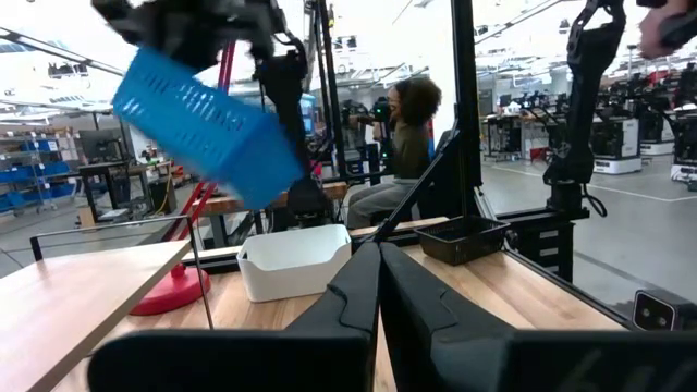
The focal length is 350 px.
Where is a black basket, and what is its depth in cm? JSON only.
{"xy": [447, 245], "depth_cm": 64.8}
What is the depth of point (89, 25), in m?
4.182
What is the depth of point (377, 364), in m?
0.416
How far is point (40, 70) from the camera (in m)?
4.376
